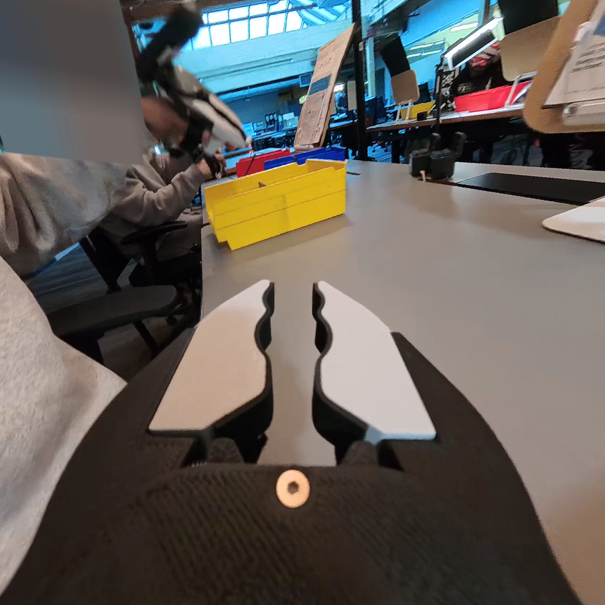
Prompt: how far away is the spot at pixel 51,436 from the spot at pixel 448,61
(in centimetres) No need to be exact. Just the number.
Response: 258

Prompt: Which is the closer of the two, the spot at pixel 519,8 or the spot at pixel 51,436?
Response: spot at pixel 51,436

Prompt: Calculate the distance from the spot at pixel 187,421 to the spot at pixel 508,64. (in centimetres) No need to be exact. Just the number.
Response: 243

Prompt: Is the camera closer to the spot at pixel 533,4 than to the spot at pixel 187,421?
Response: No

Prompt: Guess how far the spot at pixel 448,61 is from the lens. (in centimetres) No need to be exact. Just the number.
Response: 179

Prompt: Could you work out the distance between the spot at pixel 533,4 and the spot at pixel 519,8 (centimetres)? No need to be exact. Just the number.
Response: 7

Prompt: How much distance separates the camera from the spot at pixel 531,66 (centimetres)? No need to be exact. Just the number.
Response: 153

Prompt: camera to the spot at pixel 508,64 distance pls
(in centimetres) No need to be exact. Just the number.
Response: 161

